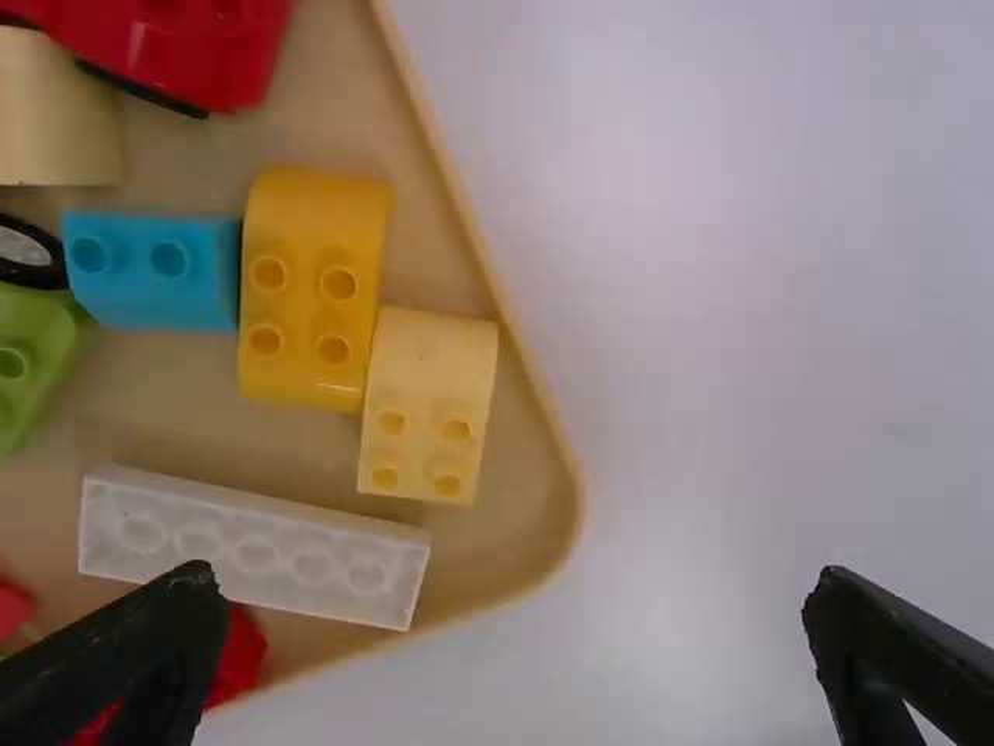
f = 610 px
[request] How wide must the gripper open to fit around the pale yellow curved block located at <430, 411> in mm? Just the number.
[reply] 31
[request] closest to cam between the blue two-stud block located at <149, 269> and the long white brick?
[reply] blue two-stud block
[request] length the long white brick please
Give it in mm. Just the number.
[reply] 97
[request] Work out how long the pale yellow curved block located at <430, 411> is. Give it in mm. Just the number.
[reply] 50
[request] Depth to the beige rounded block located at <61, 109>, please. Give it in mm. Just the number.
[reply] 135
